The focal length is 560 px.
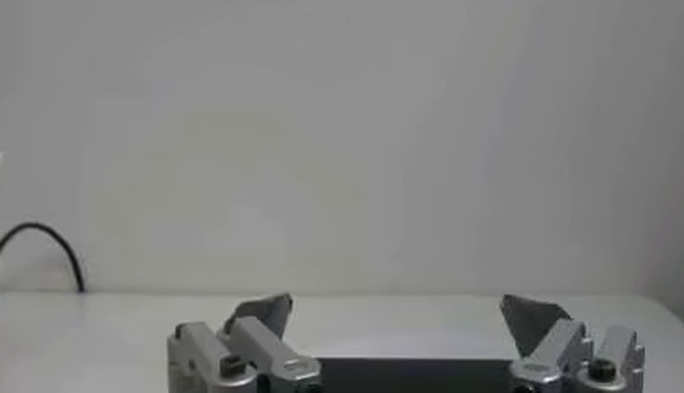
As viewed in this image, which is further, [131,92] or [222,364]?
[131,92]

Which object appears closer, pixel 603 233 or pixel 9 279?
pixel 603 233

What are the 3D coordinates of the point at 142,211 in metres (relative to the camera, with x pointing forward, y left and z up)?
(0.649, 0.227, -0.017)

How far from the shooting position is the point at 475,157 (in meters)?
0.60

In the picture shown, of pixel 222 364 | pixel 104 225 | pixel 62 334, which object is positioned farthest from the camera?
pixel 104 225

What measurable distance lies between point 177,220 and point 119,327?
0.13 meters

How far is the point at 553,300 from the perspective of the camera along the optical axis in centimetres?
60.5

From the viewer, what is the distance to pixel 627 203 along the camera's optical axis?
592 mm

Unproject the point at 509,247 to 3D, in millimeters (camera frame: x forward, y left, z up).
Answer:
(615, -187, -57)

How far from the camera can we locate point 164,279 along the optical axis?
66.3cm

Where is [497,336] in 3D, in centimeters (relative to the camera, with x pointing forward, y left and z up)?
(51.9, -14.6, -13.0)

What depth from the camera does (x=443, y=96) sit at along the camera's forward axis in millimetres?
588

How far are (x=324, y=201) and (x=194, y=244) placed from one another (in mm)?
158

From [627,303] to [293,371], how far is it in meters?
0.54

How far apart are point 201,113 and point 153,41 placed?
9.2cm

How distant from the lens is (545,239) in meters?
0.61

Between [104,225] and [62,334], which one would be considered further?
[104,225]

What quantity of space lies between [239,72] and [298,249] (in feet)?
0.68

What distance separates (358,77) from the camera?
0.59 metres

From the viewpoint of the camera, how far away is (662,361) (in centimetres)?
45.4

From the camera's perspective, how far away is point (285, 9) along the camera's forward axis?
1.926ft

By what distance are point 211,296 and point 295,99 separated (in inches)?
9.57

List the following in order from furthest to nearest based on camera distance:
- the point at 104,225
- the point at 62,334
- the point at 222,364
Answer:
the point at 104,225 > the point at 62,334 > the point at 222,364
